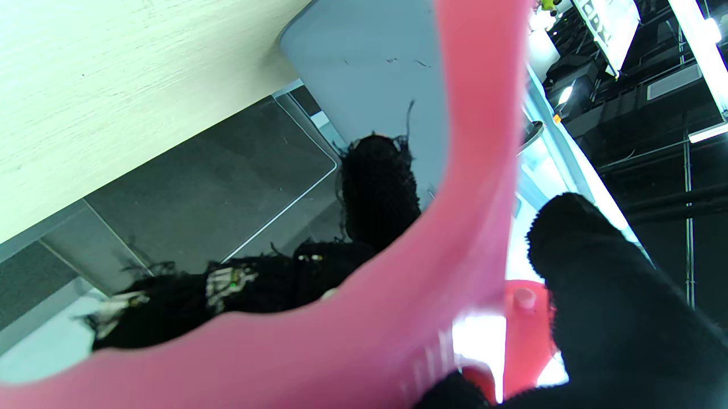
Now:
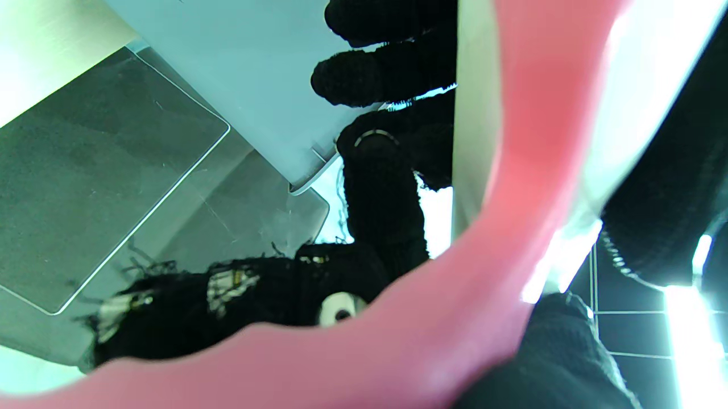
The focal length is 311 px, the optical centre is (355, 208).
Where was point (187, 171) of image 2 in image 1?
[298, 198]
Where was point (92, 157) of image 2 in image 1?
[230, 175]
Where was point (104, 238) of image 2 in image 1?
[225, 242]
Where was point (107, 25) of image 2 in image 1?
[273, 75]
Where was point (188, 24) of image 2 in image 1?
[347, 80]
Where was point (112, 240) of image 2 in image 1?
[231, 245]
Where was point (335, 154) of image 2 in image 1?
hidden
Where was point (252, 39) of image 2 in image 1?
[394, 95]
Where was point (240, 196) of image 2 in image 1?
[336, 226]
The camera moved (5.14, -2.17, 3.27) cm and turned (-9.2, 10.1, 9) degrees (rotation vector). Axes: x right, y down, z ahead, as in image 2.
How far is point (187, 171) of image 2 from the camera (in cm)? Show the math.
Match in image 1: (298, 198)
Lens distortion: small
Without the rotation = (298, 198) rotated by (9.2, -10.1, -9) degrees = (232, 160)
Disparity in x = 232 - 187 = 45 px
Pixels from centre = 232 - 355 = -123 px
Depth = (focal length * move right - pixels from centre * move ahead) / disparity = (311 * 5.14 - (-123) * 3.27) / 45 = (1598.54 - (-402.21)) / 45 = 2000.75 / 45 = 44.5 cm
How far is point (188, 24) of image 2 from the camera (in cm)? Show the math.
Match in image 1: (347, 80)
Lens distortion: small
Without the rotation = (347, 80) rotated by (9.2, -10.1, -9) degrees = (262, 20)
Disparity in x = 262 - 188 = 74 px
Pixels from centre = 262 - 355 = -93 px
Depth = (focal length * move right - pixels from centre * move ahead) / disparity = (311 * 5.14 - (-93) * 3.27) / 74 = (1598.54 - (-304.11)) / 74 = 1902.65 / 74 = 25.7 cm
